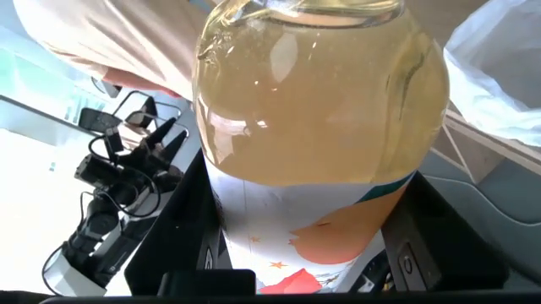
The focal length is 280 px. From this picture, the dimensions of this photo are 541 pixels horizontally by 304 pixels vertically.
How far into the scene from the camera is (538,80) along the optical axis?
16.68 inches

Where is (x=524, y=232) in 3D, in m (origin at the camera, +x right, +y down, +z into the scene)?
(0.785, 0.251, 0.839)

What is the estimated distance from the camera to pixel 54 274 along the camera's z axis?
538mm

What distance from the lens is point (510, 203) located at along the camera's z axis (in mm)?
888

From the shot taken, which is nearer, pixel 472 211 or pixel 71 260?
pixel 71 260

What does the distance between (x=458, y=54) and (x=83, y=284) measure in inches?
32.87

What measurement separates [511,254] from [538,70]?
2.261 ft

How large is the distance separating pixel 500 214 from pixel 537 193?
116mm

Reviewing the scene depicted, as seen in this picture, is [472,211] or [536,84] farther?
[472,211]

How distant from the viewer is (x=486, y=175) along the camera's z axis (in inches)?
37.77

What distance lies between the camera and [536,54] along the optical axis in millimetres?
435

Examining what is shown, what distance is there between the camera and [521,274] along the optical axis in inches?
32.00

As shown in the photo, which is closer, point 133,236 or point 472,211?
point 133,236

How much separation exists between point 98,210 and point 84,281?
0.498 ft

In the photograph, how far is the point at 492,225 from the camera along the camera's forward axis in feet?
2.949

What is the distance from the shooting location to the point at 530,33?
1.446ft

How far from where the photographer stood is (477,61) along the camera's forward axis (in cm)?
48.1

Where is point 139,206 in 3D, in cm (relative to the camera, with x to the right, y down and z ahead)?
(-26.5, 11.3, 55.7)

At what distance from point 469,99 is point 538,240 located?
709mm

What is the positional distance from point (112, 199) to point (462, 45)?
0.704m

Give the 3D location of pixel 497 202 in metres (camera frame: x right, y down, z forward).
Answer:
(0.763, 0.171, 0.911)
